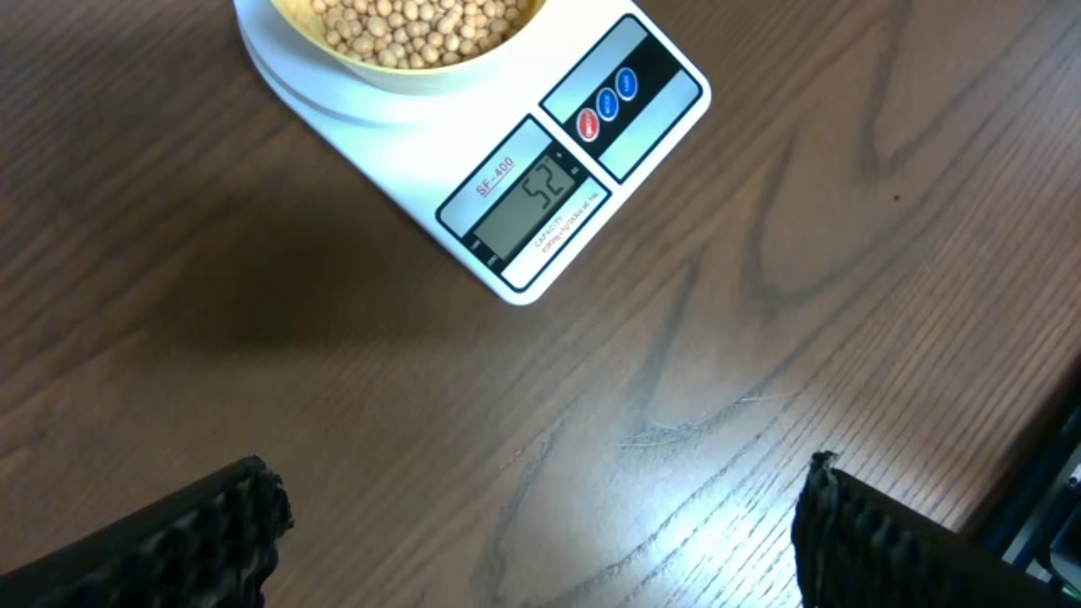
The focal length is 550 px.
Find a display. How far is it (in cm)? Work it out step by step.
Position in the image: (531, 201)
Opposite edges: (488, 246), (562, 169)
Size in the image = √((562 − 488)² + (246 − 169)²) = 107 px
True size ≈ 5.1 cm
Depth = focal length × true size / size in the image = 550 × 5.1 / 107 = 26.2 cm
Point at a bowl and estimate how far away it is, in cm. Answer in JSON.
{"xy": [433, 81], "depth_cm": 22.1}
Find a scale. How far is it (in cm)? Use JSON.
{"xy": [512, 159], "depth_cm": 26.0}
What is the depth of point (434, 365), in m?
0.269
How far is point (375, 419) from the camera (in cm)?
26.4
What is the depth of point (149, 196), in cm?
26.5
